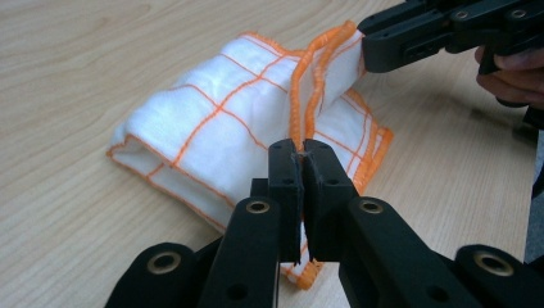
Find the depth of the spot at 488,127.
Answer: about 23.2 centimetres
camera to the spot at 227,109 distance pls
Answer: about 15.5 centimetres
What's the range from the camera to the spot at 7,98?
Answer: about 17.4 centimetres
how much deeper in the frame is the spot at 417,119 than the spot at 385,64
Answer: about 6.9 centimetres
Please tell me the depth of the spot at 171,194 as seen from the camera.
Answer: about 14.7 centimetres
Give an estimate of the distance between the spot at 227,109 and the spot at 385,64.
Answer: about 9.2 centimetres
At what distance from the camera does the spot at 176,13 appear?
Answer: about 26.2 centimetres
